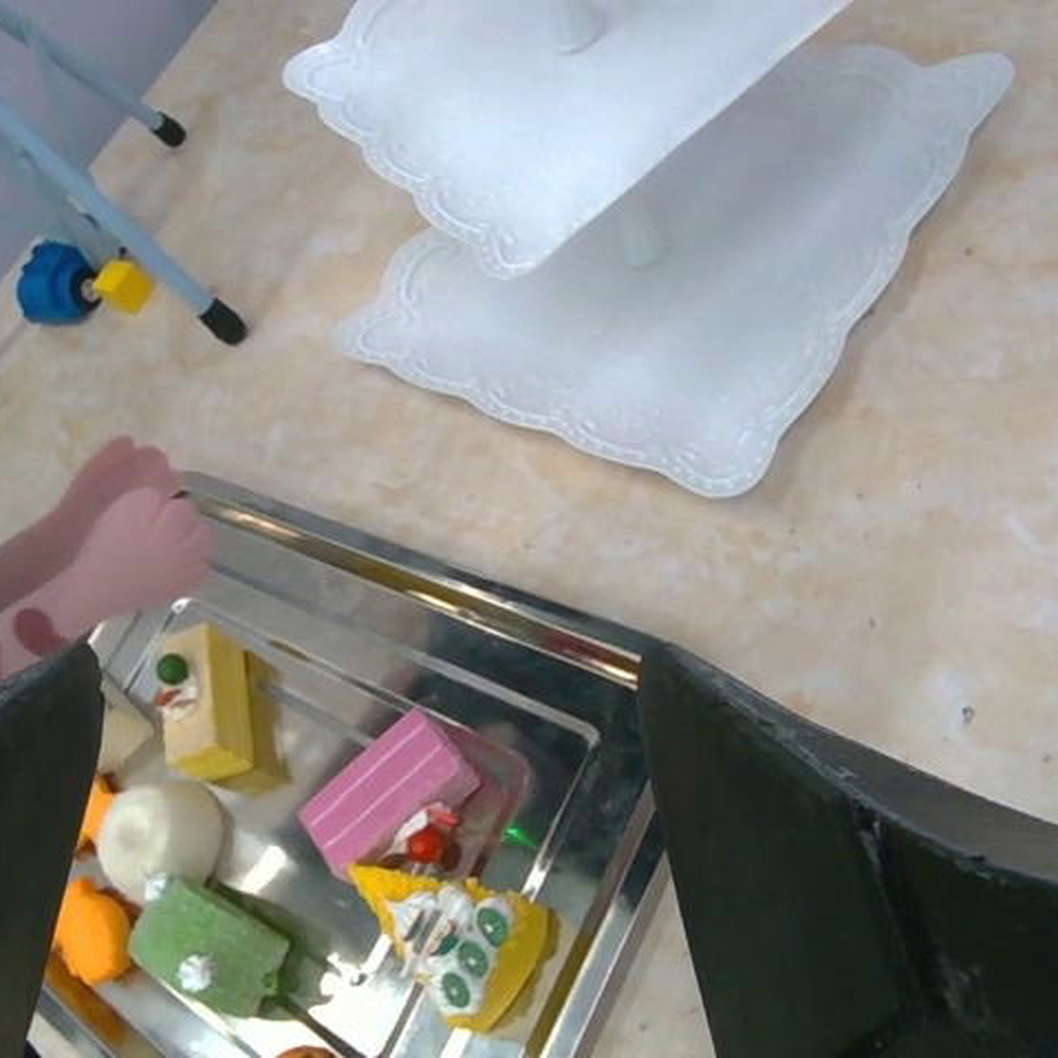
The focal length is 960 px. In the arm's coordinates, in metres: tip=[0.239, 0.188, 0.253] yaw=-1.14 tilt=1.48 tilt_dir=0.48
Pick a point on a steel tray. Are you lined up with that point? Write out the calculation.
Steel tray: at (384, 633)
Spot straight below the gripper: (674, 947)
Gap right in the picture ~ -0.109 m
Gap up in the picture ~ 0.145 m
Picture right, in the arm's axes = (cos(yaw), sin(yaw)) = (cos(-1.14), sin(-1.14)) = (0.418, -0.909)
Picture up, in the arm's axes = (-sin(yaw), cos(yaw)) = (0.909, 0.418)
Move = gap right * picture right + gap up * picture up = -0.109 * (0.418, -0.909) + 0.145 * (0.909, 0.418) = (0.086, 0.160) m
Goal = tip + move = (0.239, 0.188) + (0.086, 0.160) = (0.325, 0.348) m
Distance to move = sqrt(0.086**2 + 0.160**2) = 0.182 m
Lined up (within 0.02 m)? 0.182 >= 0.02, so no
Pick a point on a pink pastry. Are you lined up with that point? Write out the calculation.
Pink pastry: at (411, 776)
Spot straight below the gripper: (674, 947)
Gap right in the picture ~ -0.085 m
Gap up in the picture ~ 0.063 m
Picture right, in the arm's axes = (cos(yaw), sin(yaw)) = (cos(-1.14), sin(-1.14)) = (0.418, -0.909)
Picture up, in the arm's axes = (-sin(yaw), cos(yaw)) = (0.909, 0.418)
Move = gap right * picture right + gap up * picture up = -0.085 * (0.418, -0.909) + 0.063 * (0.909, 0.418) = (0.022, 0.104) m
Goal = tip + move = (0.239, 0.188) + (0.022, 0.104) = (0.261, 0.292) m
Distance to move = sqrt(0.022**2 + 0.104**2) = 0.106 m
Lined up (within 0.02 m)? 0.106 >= 0.02, so no
